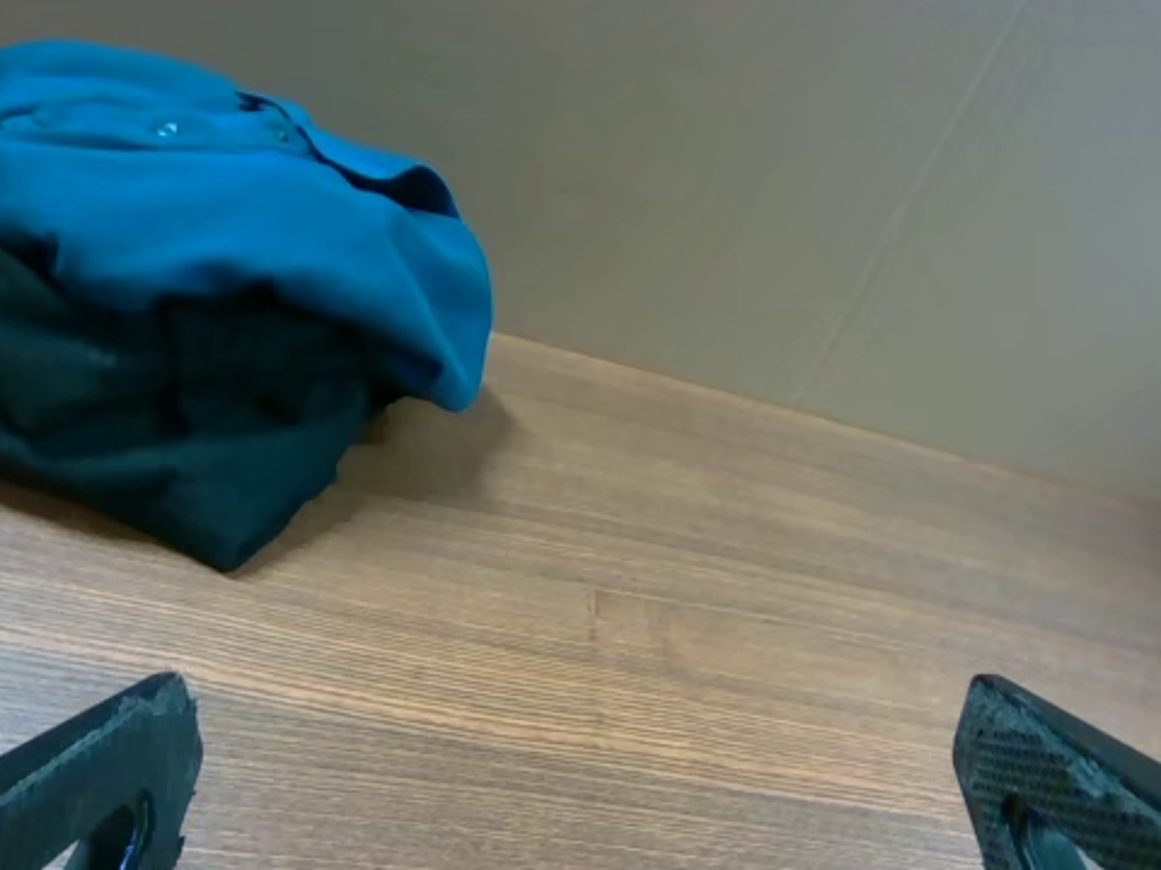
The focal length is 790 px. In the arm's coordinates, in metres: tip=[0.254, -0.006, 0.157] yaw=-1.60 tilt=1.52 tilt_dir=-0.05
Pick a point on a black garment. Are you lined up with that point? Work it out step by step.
Black garment: at (182, 409)
Going straight down, the gripper lands: below the picture
Offset right in the picture ≈ -0.136 m
Offset up in the picture ≈ 0.220 m
Picture right, in the arm's axes = (cos(yaw), sin(yaw)) = (cos(-1.60), sin(-1.60)) = (-0.029, -1.000)
Picture up, in the arm's axes = (-sin(yaw), cos(yaw)) = (1.000, -0.029)
Move = offset right × picture right + offset up × picture up = -0.136 × (-0.029, -1.000) + 0.220 × (1.000, -0.029) = (0.224, 0.130) m
New position = tip + move = (0.254, -0.006) + (0.224, 0.130) = (0.478, 0.124) m
Length of the move = √(0.224² + 0.130²) = 0.259 m
Lined up (within 0.02 m)? 0.259 ≥ 0.02, so no
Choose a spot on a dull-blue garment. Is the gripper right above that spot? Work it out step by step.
Dull-blue garment: at (165, 184)
Going straight down, the gripper lands: below the picture
Offset right in the picture ≈ -0.167 m
Offset up in the picture ≈ 0.262 m
Picture right, in the arm's axes = (cos(yaw), sin(yaw)) = (cos(-1.60), sin(-1.60)) = (-0.029, -1.000)
Picture up, in the arm's axes = (-sin(yaw), cos(yaw)) = (1.000, -0.029)
Move = offset right × picture right + offset up × picture up = -0.167 × (-0.029, -1.000) + 0.262 × (1.000, -0.029) = (0.267, 0.159) m
New position = tip + move = (0.254, -0.006) + (0.267, 0.159) = (0.521, 0.153) m
Length of the move = √(0.267² + 0.159²) = 0.311 m
Lined up (within 0.02 m)? 0.311 ≥ 0.02, so no
